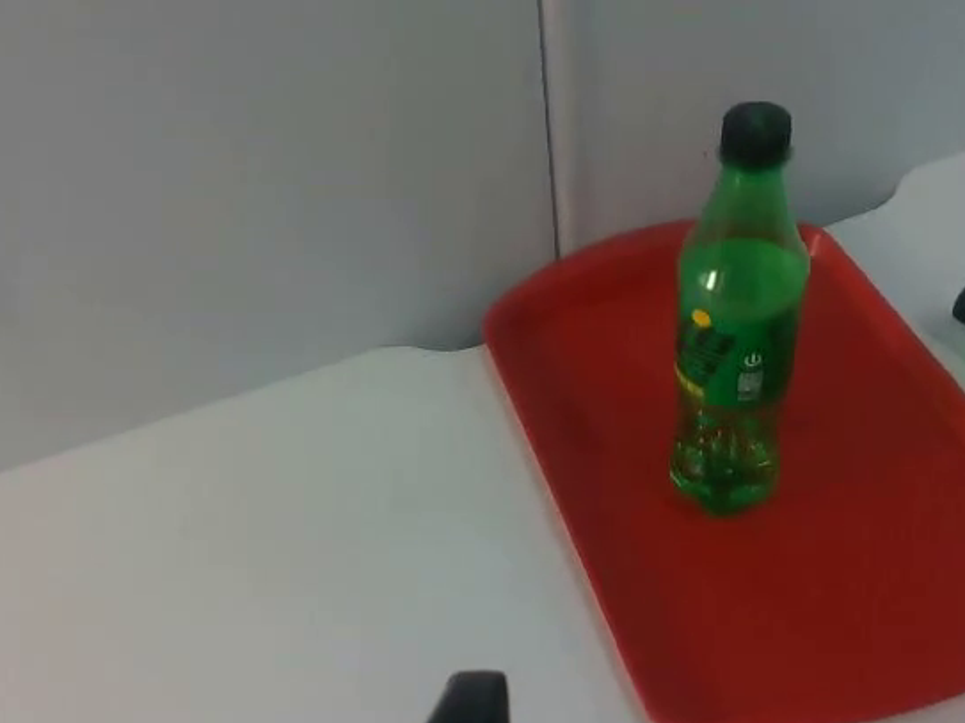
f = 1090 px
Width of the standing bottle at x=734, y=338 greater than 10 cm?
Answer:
no
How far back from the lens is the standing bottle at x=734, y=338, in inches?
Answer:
20 in
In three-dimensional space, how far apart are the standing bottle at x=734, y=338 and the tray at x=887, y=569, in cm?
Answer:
17 cm
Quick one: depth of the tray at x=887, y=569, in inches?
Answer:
23 in
